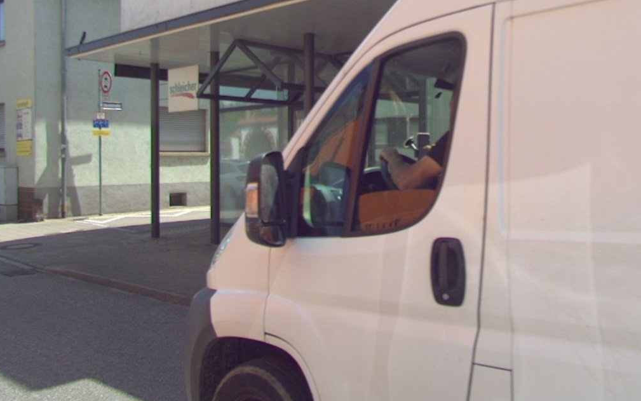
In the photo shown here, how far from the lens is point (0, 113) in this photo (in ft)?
59.9

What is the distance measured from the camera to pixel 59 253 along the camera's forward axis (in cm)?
1186

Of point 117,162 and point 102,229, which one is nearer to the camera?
point 102,229

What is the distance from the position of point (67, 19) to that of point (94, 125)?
2727 millimetres

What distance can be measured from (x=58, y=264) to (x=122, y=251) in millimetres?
1237

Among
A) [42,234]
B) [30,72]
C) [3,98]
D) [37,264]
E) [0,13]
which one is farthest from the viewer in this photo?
[0,13]

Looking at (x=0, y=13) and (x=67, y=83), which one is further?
(x=0, y=13)

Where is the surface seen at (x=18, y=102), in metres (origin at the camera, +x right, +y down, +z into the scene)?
(-7.74, -2.50, 16.92)

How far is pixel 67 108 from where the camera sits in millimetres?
16918

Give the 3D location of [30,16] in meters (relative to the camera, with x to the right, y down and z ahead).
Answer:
(-7.19, -4.51, 16.21)

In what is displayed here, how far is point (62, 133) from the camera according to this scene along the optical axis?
16.7 meters

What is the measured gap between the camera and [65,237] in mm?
13836

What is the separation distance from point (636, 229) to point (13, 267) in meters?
10.3

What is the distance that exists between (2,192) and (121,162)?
2941 millimetres

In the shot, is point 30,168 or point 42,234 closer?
point 42,234

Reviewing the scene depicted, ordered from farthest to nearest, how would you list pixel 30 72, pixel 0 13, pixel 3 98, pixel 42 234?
pixel 0 13
pixel 3 98
pixel 30 72
pixel 42 234

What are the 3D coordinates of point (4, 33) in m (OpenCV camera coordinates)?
(-8.40, -4.39, 17.47)

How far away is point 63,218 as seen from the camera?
55.0 ft

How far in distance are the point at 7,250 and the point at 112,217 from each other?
562 cm

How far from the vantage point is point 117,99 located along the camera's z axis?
58.1 ft

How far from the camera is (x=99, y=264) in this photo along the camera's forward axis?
10.3 m

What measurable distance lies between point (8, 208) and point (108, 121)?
3.23 m

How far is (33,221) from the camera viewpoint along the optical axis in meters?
16.1
